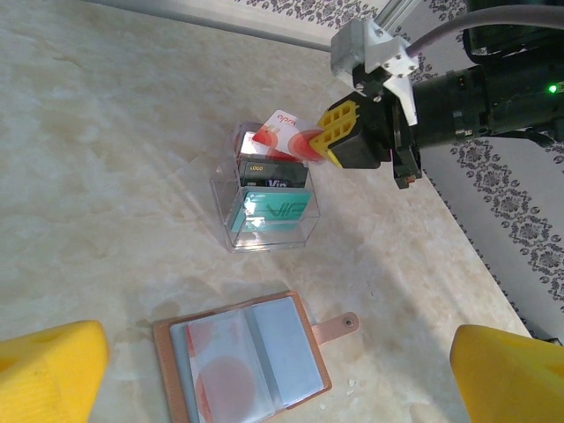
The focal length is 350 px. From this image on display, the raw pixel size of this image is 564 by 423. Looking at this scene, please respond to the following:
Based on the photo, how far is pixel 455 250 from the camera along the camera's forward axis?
0.611 meters

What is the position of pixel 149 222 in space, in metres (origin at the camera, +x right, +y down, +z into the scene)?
(-0.125, 0.008, 0.341)

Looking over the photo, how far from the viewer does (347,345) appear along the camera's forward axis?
390 millimetres

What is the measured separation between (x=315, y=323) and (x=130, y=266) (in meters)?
0.202

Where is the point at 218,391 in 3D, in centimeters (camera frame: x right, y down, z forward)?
(-4.8, 14.7, 28.5)

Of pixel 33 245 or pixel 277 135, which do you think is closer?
pixel 33 245

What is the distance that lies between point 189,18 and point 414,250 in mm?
522

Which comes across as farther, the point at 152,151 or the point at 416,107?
the point at 152,151

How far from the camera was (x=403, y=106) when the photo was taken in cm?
26.5

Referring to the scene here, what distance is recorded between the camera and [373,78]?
0.788 feet

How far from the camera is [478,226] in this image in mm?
713

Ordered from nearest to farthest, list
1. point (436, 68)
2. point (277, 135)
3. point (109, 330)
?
point (109, 330) → point (277, 135) → point (436, 68)

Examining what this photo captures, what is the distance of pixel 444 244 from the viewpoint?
604mm

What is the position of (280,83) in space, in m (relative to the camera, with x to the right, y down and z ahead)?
(0.008, -0.224, 0.592)

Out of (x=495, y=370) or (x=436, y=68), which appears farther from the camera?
(x=436, y=68)

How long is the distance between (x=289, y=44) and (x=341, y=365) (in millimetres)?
586

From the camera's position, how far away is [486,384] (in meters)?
0.079

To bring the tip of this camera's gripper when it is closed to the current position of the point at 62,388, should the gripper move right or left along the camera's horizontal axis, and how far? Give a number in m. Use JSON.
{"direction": "left", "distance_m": 0.048}

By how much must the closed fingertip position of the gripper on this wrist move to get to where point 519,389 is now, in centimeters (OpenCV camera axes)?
(4.8, 0.1, -2.5)

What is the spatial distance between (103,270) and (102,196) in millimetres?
75

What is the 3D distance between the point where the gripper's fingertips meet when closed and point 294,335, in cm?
27.3

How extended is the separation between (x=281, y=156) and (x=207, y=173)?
0.090m

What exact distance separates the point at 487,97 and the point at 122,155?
0.338 m

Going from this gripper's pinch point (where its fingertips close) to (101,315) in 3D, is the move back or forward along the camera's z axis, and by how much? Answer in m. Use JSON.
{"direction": "forward", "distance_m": 0.186}

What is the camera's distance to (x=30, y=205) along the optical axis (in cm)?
29.2

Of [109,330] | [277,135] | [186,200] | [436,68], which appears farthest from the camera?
[436,68]

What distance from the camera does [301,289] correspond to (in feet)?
1.300
